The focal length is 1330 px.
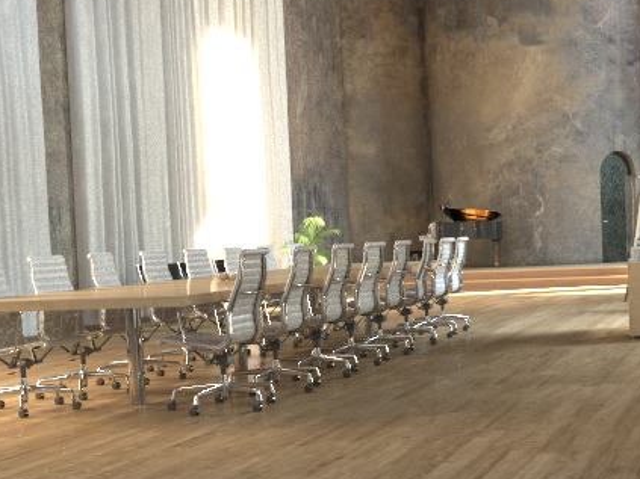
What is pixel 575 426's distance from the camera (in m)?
7.00

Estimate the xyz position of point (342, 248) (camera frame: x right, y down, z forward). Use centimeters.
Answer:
(18, 7, 1022)

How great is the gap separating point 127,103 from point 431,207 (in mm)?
12075

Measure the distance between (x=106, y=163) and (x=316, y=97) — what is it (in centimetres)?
948

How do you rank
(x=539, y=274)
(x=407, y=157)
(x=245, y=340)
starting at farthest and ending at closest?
(x=407, y=157) → (x=539, y=274) → (x=245, y=340)

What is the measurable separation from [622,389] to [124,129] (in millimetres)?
11034

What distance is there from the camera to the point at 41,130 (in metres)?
16.4

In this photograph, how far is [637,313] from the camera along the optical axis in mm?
12265

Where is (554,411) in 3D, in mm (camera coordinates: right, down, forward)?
(1367, 1006, 7630)

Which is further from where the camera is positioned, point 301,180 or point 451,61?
point 451,61

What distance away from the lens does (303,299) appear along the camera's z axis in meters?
9.65

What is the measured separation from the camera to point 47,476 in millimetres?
6347

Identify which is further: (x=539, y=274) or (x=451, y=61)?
(x=451, y=61)

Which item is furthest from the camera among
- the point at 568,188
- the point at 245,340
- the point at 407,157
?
the point at 407,157

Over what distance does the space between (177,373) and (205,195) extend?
981cm

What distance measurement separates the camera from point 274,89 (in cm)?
2395

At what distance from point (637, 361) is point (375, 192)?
18.5m

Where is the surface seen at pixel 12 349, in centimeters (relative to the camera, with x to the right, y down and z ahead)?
(-196, 72, 875)

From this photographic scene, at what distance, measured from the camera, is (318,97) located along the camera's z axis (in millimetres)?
26791

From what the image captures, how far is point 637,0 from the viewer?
2738 centimetres

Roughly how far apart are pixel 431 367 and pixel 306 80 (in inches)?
636

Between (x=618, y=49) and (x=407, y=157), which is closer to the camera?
(x=618, y=49)

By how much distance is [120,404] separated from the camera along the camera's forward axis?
30.0ft
